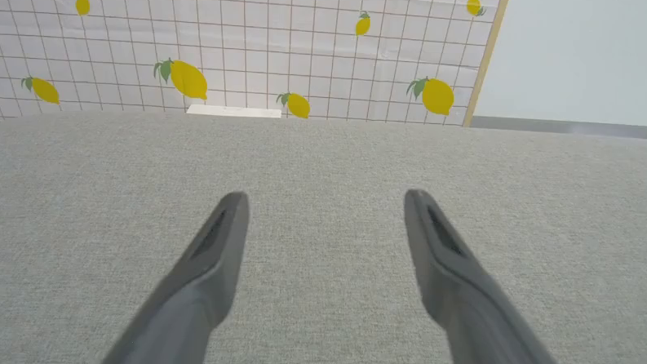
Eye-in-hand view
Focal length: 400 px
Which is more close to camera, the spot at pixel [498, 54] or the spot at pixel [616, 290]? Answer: The spot at pixel [616, 290] is in front.
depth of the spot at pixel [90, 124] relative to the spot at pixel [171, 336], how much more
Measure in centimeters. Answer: Around 33.3 cm deeper.
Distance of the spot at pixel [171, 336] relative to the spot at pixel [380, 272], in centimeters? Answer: Best guess: 19.4 cm.
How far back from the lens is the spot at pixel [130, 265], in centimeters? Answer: Roughly 23.8 cm.
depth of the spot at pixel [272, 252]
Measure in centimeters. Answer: 25.4 cm from the camera.
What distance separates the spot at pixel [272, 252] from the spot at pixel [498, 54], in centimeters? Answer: Straight line: 106.0 cm.
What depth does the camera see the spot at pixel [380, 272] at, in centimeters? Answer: I'd estimate 24.8 cm.
